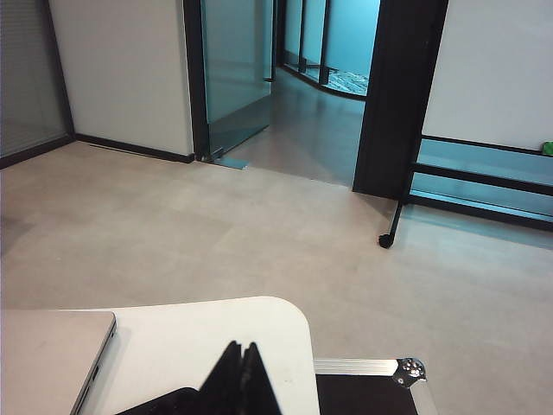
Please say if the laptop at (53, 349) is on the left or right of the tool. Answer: left
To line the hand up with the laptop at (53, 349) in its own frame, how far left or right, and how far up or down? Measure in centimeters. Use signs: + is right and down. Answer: (-19.9, 21.2)
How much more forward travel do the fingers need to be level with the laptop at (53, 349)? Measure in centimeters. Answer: 16.7
